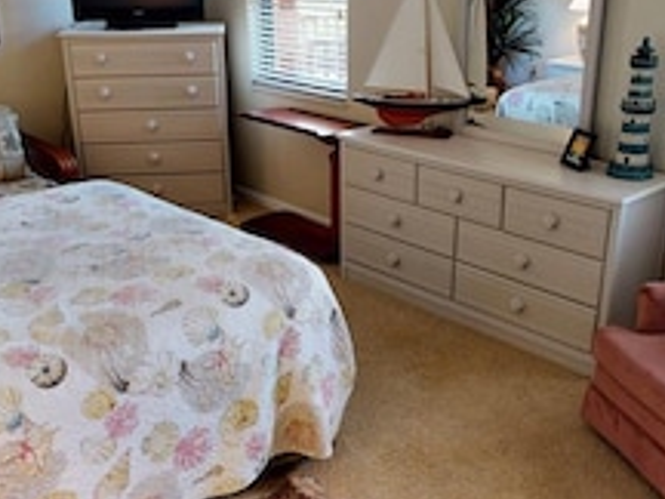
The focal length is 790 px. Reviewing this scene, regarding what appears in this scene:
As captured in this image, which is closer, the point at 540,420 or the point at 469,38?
the point at 540,420

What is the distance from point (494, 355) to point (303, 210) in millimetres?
1996

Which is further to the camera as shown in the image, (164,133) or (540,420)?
(164,133)

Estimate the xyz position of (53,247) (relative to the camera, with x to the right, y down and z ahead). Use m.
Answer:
(-0.87, 0.00, 2.55)

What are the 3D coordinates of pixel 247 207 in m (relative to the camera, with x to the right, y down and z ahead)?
(-0.53, -0.27, 5.17)

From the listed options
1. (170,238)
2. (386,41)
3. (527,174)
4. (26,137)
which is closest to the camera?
(170,238)

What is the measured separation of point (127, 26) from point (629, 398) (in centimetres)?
357

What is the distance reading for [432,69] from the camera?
368 centimetres

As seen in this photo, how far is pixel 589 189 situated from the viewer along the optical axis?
9.63 ft

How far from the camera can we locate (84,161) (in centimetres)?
464

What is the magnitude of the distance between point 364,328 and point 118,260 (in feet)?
4.39

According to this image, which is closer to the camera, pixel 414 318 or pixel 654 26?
pixel 654 26

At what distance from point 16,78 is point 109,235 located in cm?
247

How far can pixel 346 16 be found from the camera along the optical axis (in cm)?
425

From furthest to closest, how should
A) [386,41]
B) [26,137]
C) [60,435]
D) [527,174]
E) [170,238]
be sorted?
[26,137]
[386,41]
[527,174]
[170,238]
[60,435]

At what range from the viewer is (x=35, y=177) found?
421 centimetres

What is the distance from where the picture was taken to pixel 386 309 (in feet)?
12.0

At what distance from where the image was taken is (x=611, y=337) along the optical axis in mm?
2490

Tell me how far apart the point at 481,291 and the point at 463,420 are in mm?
758

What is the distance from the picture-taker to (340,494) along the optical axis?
7.87 feet

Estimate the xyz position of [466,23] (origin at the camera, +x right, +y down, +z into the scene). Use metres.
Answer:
(0.62, -1.03, 3.60)

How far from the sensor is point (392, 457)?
2568mm

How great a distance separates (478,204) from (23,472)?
6.74ft
